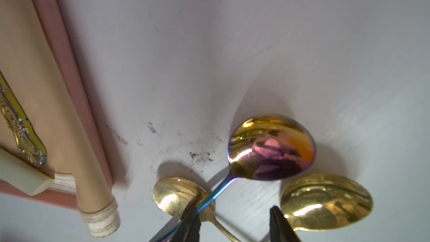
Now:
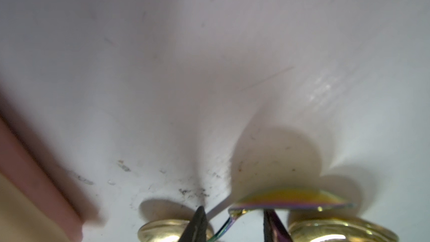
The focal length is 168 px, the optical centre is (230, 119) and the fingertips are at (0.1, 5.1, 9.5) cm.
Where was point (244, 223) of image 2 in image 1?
[240, 193]
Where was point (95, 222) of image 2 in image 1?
[122, 184]
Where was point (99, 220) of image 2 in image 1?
[125, 182]
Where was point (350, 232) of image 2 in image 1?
[330, 199]
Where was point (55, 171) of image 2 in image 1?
[104, 130]
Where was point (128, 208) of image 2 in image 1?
[149, 170]
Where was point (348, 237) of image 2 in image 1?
[329, 205]
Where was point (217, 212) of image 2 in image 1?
[218, 180]
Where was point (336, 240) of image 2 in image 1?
[319, 210]
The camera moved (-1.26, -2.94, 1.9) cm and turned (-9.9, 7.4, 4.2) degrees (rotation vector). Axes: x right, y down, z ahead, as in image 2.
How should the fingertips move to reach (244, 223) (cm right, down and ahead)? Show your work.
Match in image 1: (240, 193)
Lens distortion: small
With the camera's turn undone = (240, 193) rotated by (9.9, -7.4, -4.2) degrees = (222, 160)
Shift in y = 160 − 223 = -63 px
Pixels from centre = 160 − 119 = 41 px
Depth = (focal length × move down − pixels from centre × move ahead) ÷ shift = (168 × (-2.94) − 41 × 1.9) ÷ (-63) = (-493.92 − 77.9) ÷ (-63) = -571.82 ÷ (-63) = 9.1 cm
Right of the camera ≈ 0.7 cm
Down from the camera ≈ 5.3 cm
From the fingertips = (right, down, depth) − fingertips = (0.7, 5.3, 9.1) − (0.1, 5.1, 9.5) = (0.6, 0.2, -0.4) cm
Is that point where the fingertips would close? yes
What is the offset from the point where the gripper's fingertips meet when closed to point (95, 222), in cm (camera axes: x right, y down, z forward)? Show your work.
Match in image 1: (122, 184)
Lens distortion: small
With the camera's turn undone = (122, 184) rotated by (9.9, -7.4, -4.2) degrees = (100, 165)
Shift in y = 165 − 222 = -57 px
Pixels from centre = 165 − 119 = 46 px
Depth = (focal length × move down − pixels from centre × move ahead) ÷ shift = (168 × (-2.94) − 46 × 1.9) ÷ (-57) = (-493.92 − 87.4) ÷ (-57) = -581.32 ÷ (-57) = 10.2 cm
Right of the camera ≈ -8.3 cm
Down from the camera ≈ 5.8 cm
From the fingertips = (right, down, depth) − fingertips = (-8.3, 5.8, 10.2) − (0.1, 5.1, 9.5) = (-8.4, 0.7, 0.7) cm
Is that point where the fingertips would close? no
